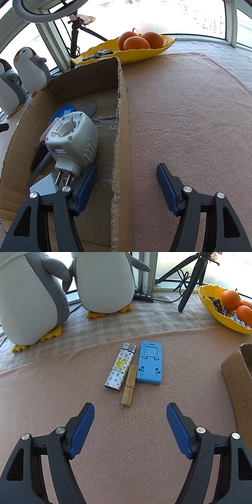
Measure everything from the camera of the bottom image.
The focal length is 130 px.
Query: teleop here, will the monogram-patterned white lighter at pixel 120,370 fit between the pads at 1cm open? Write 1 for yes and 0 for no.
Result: 0
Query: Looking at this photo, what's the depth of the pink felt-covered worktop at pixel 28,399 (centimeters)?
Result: 17.1cm
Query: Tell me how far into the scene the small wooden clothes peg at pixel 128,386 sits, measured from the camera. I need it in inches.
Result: 6.8in
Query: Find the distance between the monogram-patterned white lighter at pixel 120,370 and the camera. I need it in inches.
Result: 7.3in
